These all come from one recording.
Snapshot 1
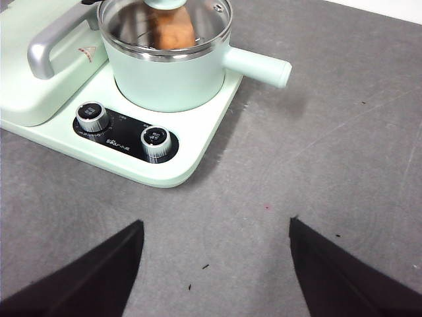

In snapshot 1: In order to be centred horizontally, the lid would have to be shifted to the right.
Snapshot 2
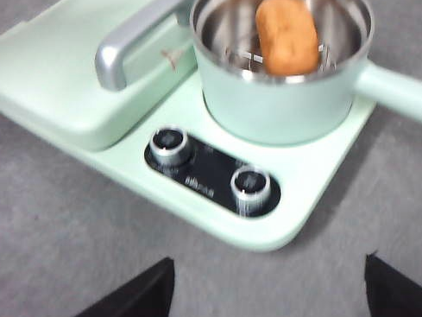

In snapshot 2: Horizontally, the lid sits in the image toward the left.
